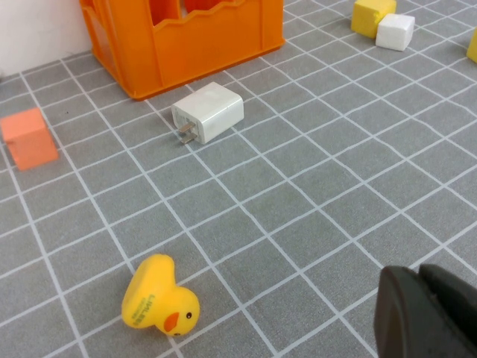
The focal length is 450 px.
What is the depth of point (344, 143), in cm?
41.4
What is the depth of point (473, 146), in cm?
40.0
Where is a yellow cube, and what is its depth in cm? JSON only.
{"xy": [472, 48], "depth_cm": 50.1}
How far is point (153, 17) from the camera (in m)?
0.450
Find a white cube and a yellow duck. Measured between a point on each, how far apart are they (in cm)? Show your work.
White cube: pixel (395, 27), depth: about 51.2 cm
Yellow duck: pixel (154, 301), depth: about 26.2 cm
Offset in the image plane: about 33.4 cm
Depth offset = 51.2 - 26.2 = 25.0 cm
Total distance = sqrt(offset in the image plane^2 + depth offset^2) = sqrt(33.4^2 + 25.0^2) = 41.7 cm
